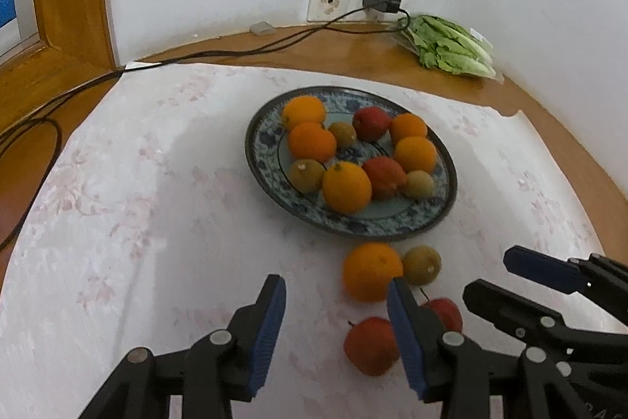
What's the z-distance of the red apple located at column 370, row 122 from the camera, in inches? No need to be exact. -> 9 inches
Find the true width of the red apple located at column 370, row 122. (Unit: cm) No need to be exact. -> 3 centimeters
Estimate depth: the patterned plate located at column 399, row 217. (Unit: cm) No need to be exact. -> 21 centimeters
